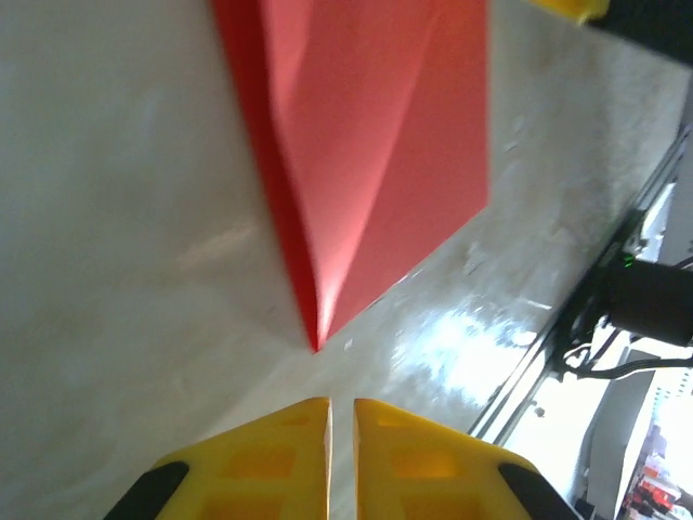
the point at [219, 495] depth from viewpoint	5.8 centimetres
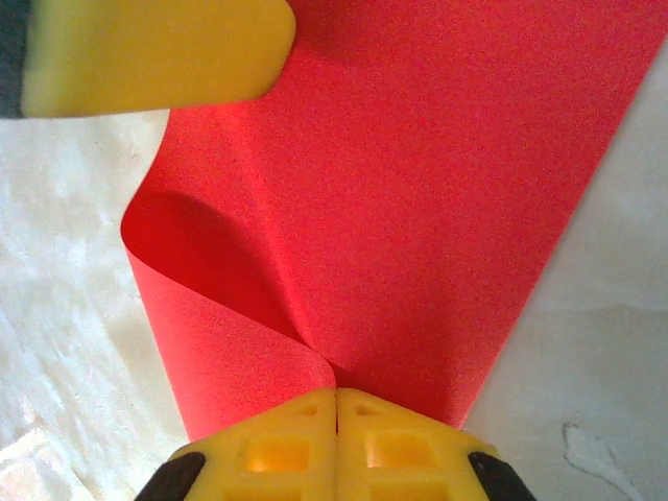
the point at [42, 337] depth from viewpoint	17.1 centimetres
